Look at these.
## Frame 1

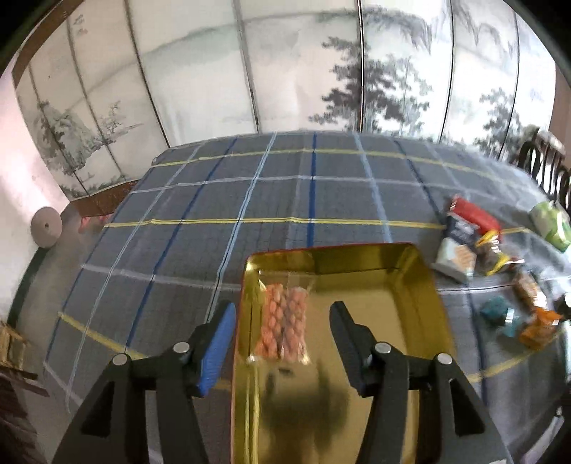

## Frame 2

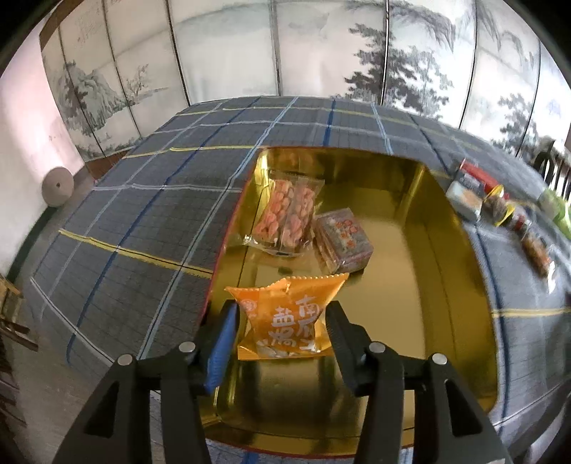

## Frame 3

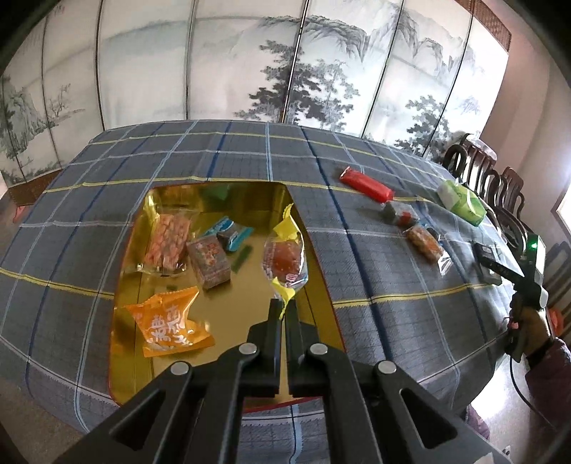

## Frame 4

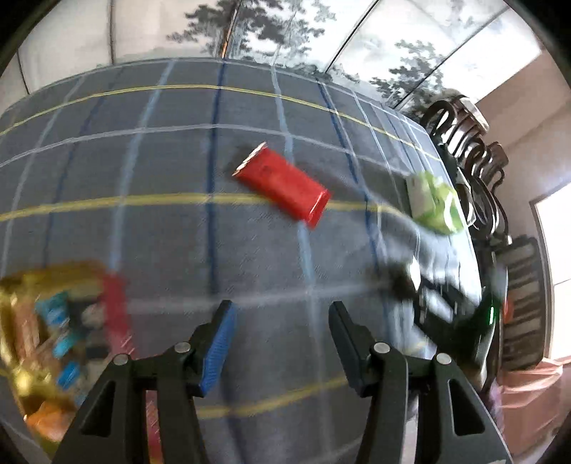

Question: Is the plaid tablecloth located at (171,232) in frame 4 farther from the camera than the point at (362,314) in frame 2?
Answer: yes

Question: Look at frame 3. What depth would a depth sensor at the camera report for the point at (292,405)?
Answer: approximately 15.4 cm

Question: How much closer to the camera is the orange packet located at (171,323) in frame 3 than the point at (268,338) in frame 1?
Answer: 4.1 cm

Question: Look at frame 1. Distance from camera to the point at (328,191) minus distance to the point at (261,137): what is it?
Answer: approximately -17.7 cm

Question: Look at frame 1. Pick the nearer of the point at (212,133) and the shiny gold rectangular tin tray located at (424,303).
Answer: the shiny gold rectangular tin tray located at (424,303)

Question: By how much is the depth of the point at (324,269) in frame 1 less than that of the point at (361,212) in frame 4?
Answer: 6.4 cm

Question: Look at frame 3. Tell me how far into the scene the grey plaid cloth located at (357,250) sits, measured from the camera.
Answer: approximately 29.1 cm

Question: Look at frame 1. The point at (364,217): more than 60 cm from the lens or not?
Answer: no

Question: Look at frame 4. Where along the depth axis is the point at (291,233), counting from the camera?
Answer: approximately 25.6 cm

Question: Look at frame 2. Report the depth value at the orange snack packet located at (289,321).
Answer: approximately 11.2 cm

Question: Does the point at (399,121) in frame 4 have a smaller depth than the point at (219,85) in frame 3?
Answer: yes

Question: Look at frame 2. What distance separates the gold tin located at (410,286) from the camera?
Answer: approximately 16.6 cm

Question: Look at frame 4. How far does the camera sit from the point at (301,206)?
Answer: approximately 25.7 cm

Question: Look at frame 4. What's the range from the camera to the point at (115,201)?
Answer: approximately 19.3 cm

